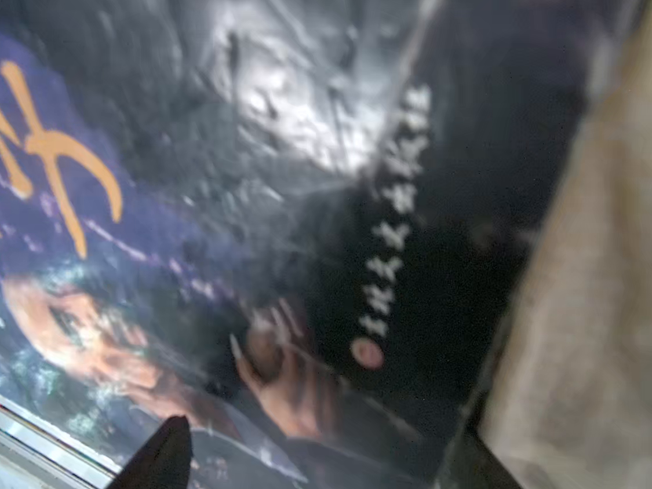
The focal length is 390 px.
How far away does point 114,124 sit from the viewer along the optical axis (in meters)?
0.06

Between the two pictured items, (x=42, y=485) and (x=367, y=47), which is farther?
(x=42, y=485)

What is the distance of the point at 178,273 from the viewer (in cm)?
7.9

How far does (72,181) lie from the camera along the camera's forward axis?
73 millimetres

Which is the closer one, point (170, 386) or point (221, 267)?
point (221, 267)

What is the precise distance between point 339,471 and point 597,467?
0.175ft

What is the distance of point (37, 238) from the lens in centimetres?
8.7

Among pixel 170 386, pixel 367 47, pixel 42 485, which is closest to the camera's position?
pixel 367 47

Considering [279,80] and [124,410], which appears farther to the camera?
[124,410]

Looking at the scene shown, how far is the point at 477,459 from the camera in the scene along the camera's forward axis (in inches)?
3.20

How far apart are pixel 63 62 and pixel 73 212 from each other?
0.03 metres

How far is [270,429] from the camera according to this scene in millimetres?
97

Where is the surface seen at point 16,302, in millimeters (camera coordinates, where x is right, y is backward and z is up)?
(-87, -107, -15)

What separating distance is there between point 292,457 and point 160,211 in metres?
0.07

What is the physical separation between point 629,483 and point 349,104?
0.09m

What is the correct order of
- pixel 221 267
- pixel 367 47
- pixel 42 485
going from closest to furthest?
1. pixel 367 47
2. pixel 221 267
3. pixel 42 485

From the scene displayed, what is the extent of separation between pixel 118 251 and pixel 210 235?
0.081 ft

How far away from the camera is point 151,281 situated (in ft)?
0.27

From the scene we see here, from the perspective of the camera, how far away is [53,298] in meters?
0.10

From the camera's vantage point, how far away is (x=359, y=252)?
0.208 feet

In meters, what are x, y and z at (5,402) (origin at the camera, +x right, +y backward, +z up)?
(-0.164, -0.198, -0.075)

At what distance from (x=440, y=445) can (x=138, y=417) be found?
8.8 centimetres

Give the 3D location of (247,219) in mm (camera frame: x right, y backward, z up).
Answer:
(-13, -66, 4)
